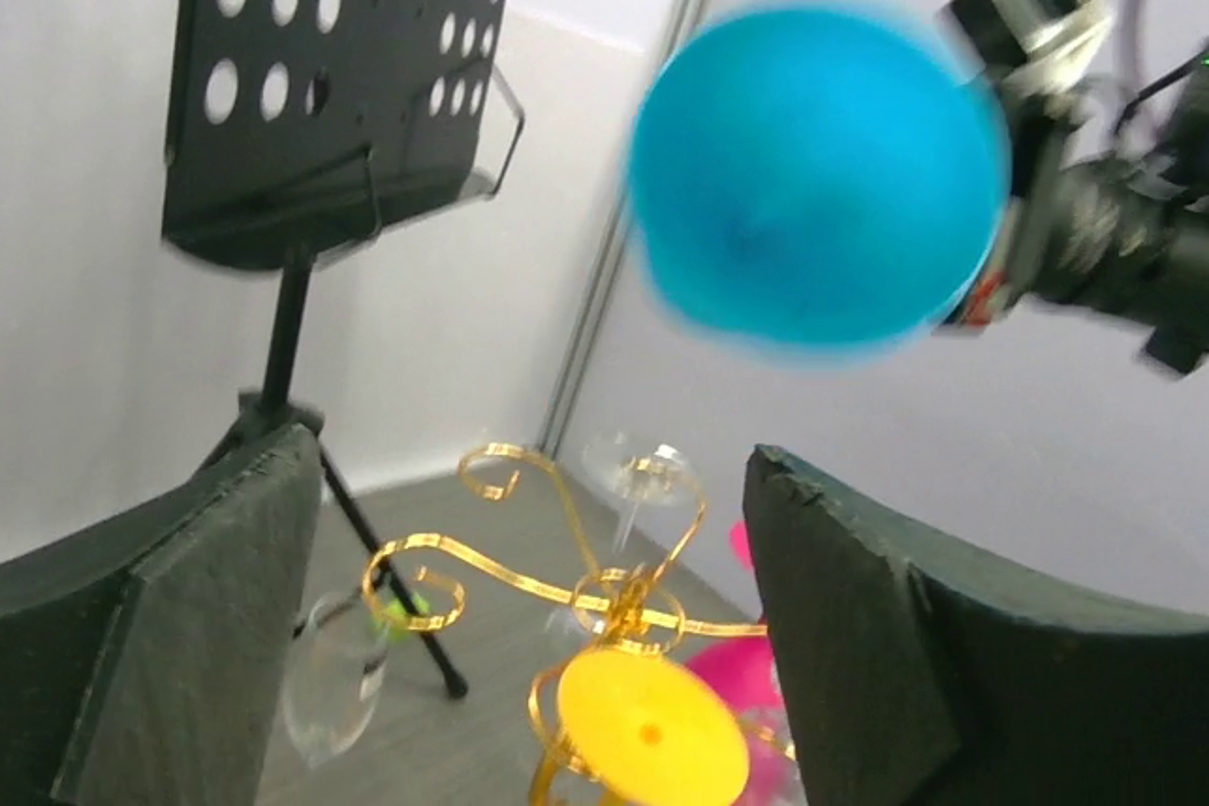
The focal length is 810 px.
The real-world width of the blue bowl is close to 81 mm.
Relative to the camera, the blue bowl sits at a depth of 177 mm.
